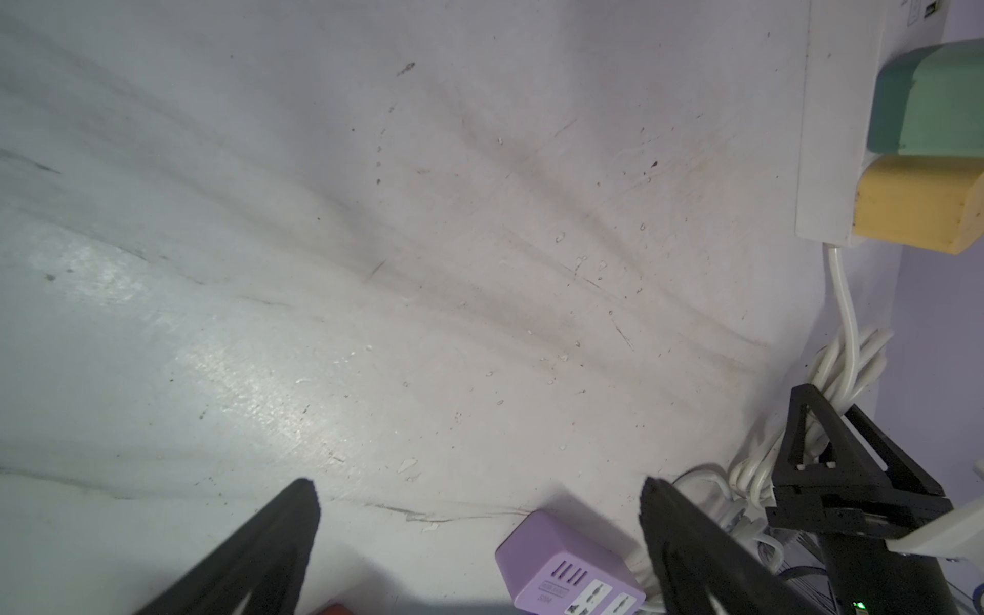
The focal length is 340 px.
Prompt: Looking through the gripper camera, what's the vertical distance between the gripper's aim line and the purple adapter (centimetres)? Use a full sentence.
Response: In end-effector coordinates, the vertical delta from the gripper's pointing axis to the purple adapter is 17.5 cm down.

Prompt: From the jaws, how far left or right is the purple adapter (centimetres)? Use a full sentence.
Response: The sideways correction needed to align the end effector with the purple adapter is 5.4 cm right.

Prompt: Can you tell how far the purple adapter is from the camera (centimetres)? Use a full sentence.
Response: Measured from the camera, the purple adapter is 23.6 cm away.

